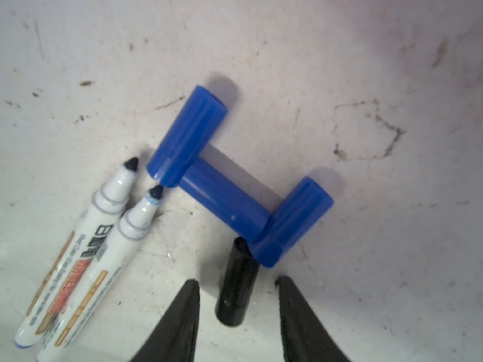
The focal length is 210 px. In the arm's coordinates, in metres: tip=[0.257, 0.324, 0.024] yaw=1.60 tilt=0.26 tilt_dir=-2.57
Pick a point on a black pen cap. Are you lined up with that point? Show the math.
Black pen cap: pixel (236, 295)
Going straight down, the gripper lands at: (234, 288)
Gap right in the picture: about 0.002 m
Gap up in the picture: about 0.002 m
Picture right, in the arm's axes = (cos(yaw), sin(yaw)) = (cos(1.60), sin(1.60)) = (-0.029, 1.000)
Picture up, in the arm's axes = (-sin(yaw), cos(yaw)) = (-1.000, -0.029)
Move = gap right * picture right + gap up * picture up = 0.002 * (-0.029, 1.000) + 0.002 * (-1.000, -0.029) = (-0.002, 0.002) m
Target = tip + move = (0.257, 0.324) + (-0.002, 0.002) = (0.255, 0.326) m
Distance to move = sqrt((-0.002)^2 + 0.002^2) = 0.003 m
Lined up (within 0.02 m)? 0.003 < 0.02, so yes
